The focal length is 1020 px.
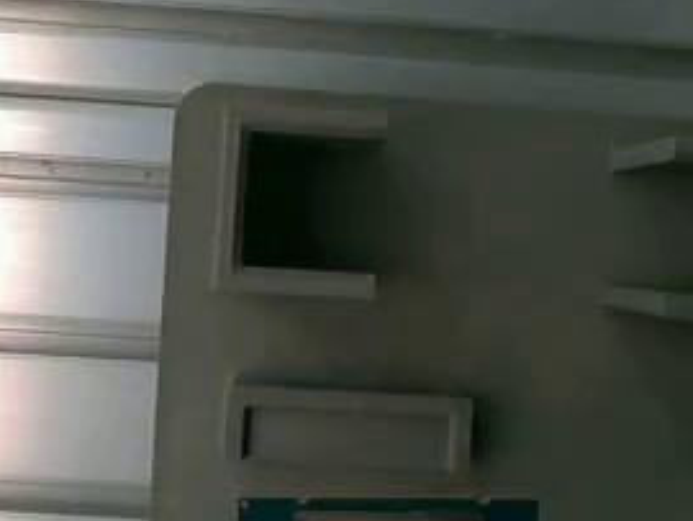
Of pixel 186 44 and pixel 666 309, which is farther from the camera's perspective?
pixel 186 44

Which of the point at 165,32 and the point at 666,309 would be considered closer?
the point at 666,309

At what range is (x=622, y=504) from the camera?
0.833 ft

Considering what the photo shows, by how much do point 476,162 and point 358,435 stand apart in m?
0.071

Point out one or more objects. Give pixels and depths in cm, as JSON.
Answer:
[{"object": "tray", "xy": [581, 388], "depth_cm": 25.2}]

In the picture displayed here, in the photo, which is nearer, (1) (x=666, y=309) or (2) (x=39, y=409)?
(1) (x=666, y=309)

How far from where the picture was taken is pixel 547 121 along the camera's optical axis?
248 mm

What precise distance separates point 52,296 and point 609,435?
0.142 meters

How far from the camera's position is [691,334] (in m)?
0.253

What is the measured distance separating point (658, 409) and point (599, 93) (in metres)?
0.080

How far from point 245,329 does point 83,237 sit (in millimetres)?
46

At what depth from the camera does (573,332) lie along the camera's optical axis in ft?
0.823

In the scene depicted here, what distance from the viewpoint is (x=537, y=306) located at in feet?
0.819

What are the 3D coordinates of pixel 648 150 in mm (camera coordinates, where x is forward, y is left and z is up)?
(226, -67, 25)

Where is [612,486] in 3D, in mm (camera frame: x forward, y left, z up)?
(254, -66, -56)

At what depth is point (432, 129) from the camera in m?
0.246

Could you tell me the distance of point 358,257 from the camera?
0.246m

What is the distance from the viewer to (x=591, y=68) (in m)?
0.256
